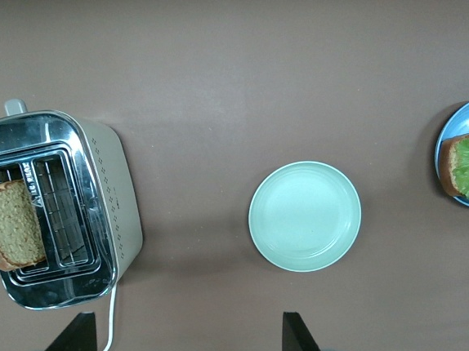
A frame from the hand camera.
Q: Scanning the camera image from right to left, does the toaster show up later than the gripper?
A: Yes.
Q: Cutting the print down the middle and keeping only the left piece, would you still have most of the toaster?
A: Yes.
